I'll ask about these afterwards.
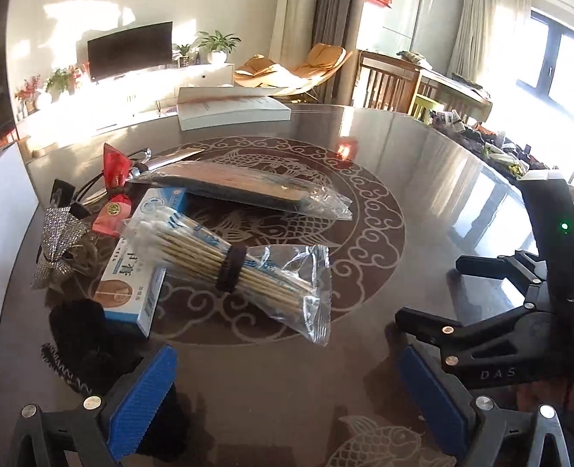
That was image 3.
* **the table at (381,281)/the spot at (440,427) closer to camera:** spot at (440,427)
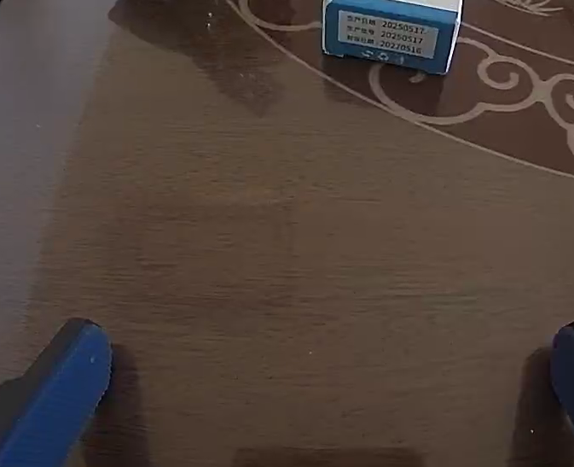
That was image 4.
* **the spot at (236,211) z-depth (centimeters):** 14.8
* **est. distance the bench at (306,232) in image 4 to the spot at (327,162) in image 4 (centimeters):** 2.4
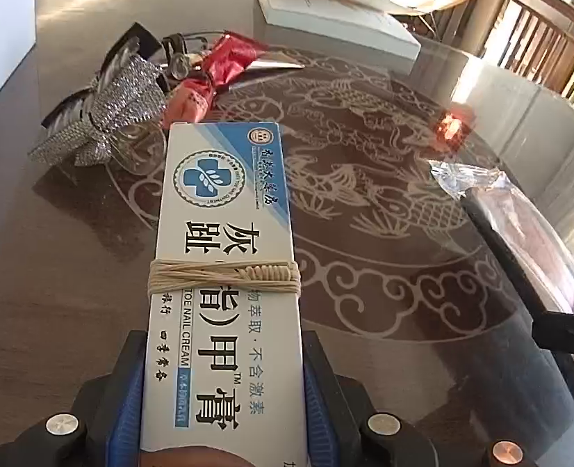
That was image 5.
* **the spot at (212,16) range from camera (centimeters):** 44.8
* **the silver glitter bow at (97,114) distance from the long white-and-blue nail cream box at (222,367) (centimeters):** 15.0
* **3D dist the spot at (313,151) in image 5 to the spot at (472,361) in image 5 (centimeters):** 17.5
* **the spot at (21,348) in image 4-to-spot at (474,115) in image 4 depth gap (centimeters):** 2.6
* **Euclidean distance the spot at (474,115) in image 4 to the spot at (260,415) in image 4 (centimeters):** 11.1
